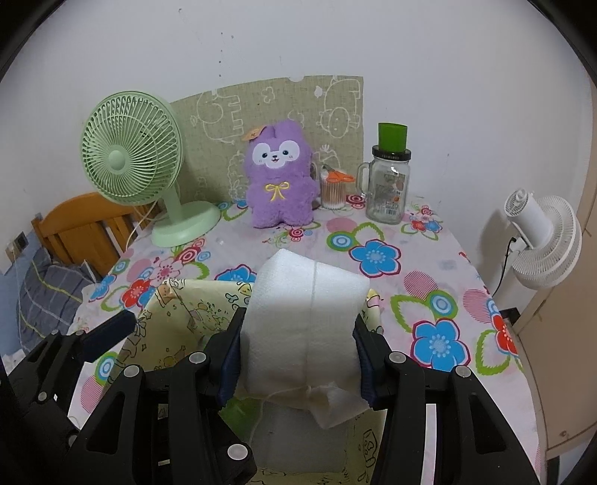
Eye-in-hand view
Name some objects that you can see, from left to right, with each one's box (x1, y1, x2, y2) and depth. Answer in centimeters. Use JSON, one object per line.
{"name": "green electric fan", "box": [81, 91, 221, 247], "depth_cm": 25.5}
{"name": "purple plush toy", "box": [244, 120, 319, 228], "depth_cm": 39.4}
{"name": "cotton swab container", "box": [319, 165, 355, 210], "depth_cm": 39.7}
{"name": "glass mason jar", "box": [356, 145, 411, 224], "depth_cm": 36.6}

